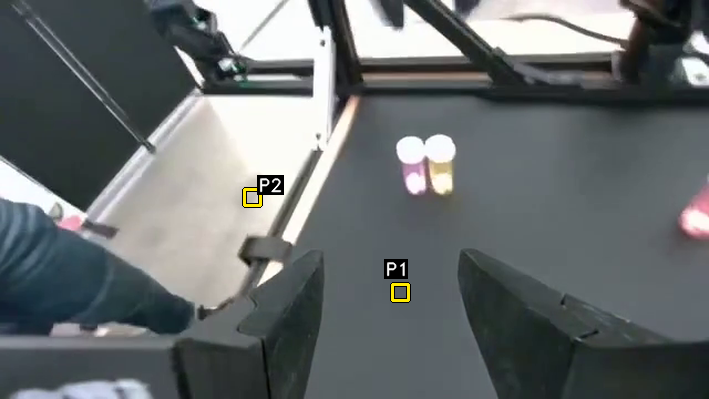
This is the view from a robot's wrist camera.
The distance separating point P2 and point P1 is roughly 1443 mm.
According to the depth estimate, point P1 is 332 mm from the camera.
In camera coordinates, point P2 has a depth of 1672 mm.
